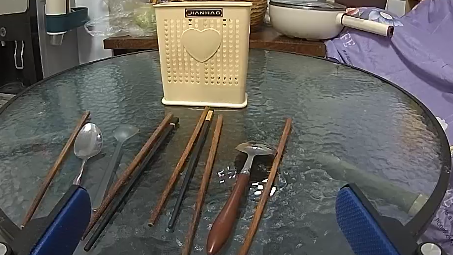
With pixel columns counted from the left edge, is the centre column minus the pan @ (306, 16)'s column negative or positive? negative
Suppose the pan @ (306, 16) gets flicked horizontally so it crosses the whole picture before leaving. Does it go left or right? left
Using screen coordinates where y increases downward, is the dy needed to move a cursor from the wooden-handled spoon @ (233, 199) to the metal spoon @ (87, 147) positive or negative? negative
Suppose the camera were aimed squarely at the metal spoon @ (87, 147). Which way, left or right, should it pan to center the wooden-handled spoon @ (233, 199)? right
